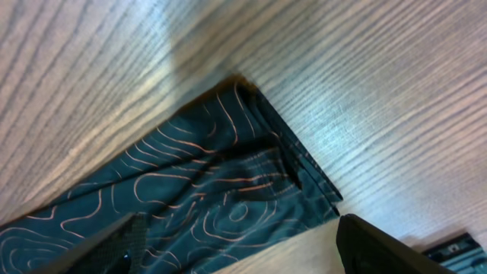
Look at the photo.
(1) What's the approach-axis offset to the fabric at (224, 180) from the fingertips? Give it in centimeters. Round it. Reply in plain English.
Solution: Along the tool axis, the fabric sits beyond the tool tip by 9 centimetres.
(2) Within 2 centimetres, is the end effector aimed at the fabric? (Y/N)
Solution: N
